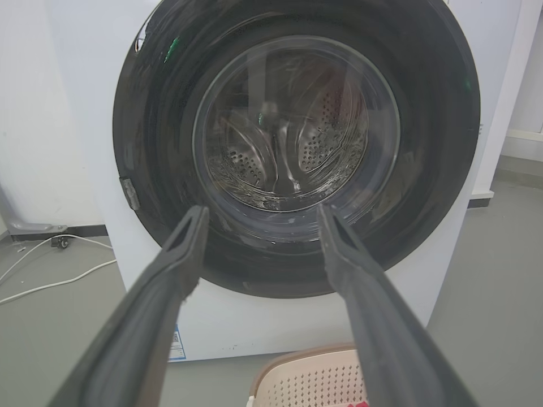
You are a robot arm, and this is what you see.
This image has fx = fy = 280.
### Can you estimate how far the spot at 219,373 is from the door near 298,129, in mm? No need to be exact. Just the number.
532

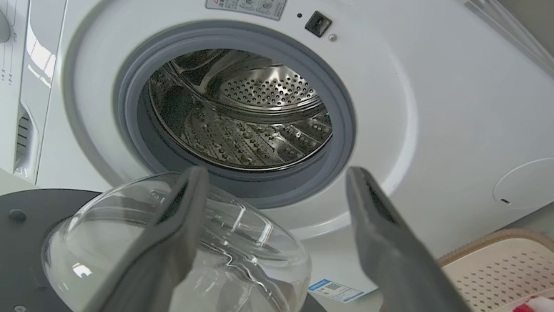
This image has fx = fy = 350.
### Can you estimate how far the spot at 503,127 is from the spot at 77,23, in mm? No need to be exact. Just the number.
512

